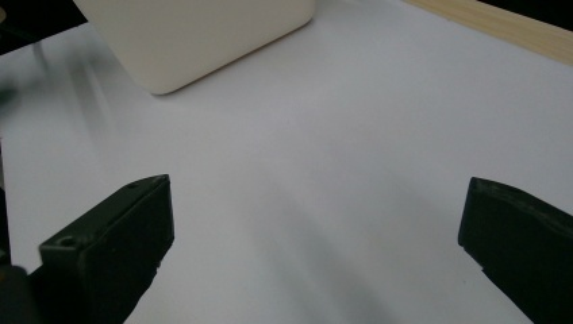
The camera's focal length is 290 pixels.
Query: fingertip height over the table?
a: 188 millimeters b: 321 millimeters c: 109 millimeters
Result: c: 109 millimeters
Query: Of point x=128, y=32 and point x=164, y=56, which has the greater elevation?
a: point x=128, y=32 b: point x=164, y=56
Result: a: point x=128, y=32
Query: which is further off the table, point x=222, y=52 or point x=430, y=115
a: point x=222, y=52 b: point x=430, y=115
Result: a: point x=222, y=52
